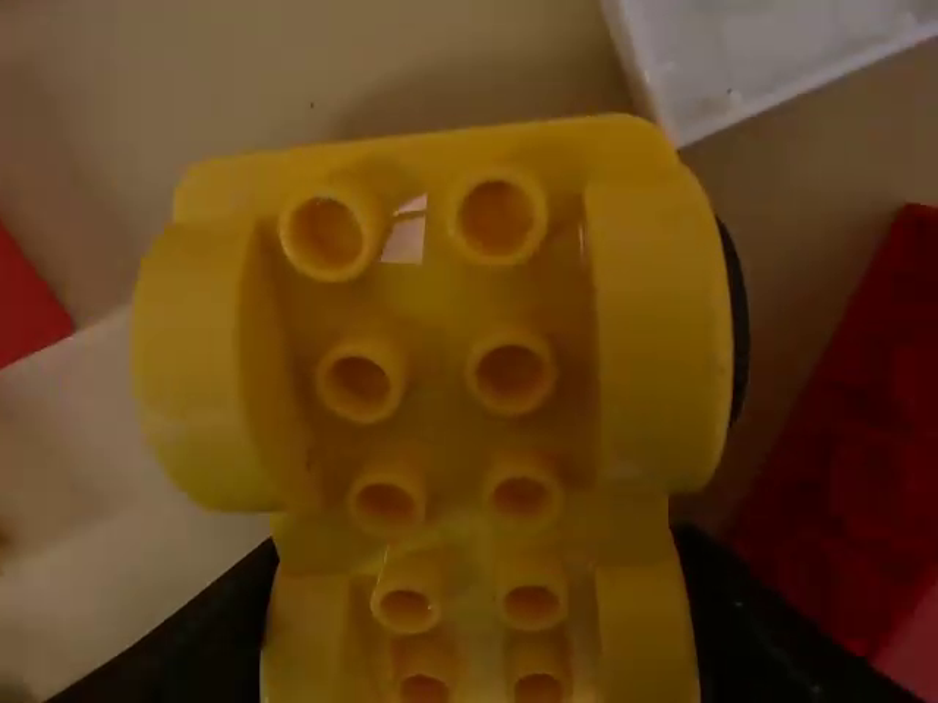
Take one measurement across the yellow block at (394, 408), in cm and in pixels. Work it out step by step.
Real size ~ 5.6 cm
Edge pixels: (142, 408), (730, 408)
Apparent size = 730 - 142 = 588 px
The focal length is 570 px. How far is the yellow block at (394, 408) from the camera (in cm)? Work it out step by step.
Distance = focal length * real size / apparent size = 570 * 5.6 / 588 = 5.4 cm
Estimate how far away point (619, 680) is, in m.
0.067
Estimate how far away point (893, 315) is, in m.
0.075
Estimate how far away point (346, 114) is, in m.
0.073
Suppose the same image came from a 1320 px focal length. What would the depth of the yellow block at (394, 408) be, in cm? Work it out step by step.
Distance = focal length * real size / apparent size = 1320 * 5.6 / 588 = 12.6 cm
